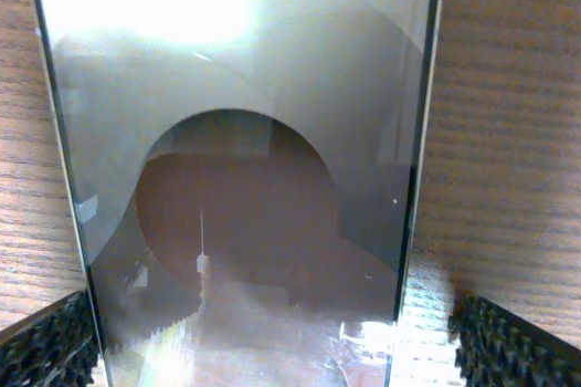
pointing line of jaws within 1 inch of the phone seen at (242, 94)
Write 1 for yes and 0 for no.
0
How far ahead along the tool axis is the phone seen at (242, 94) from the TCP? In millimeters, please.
Around 5 millimeters
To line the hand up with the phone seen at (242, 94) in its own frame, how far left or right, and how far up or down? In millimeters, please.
8 millimeters left; 57 millimeters up
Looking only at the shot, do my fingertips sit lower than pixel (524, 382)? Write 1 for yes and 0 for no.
0
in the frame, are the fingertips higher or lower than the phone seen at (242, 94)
Lower
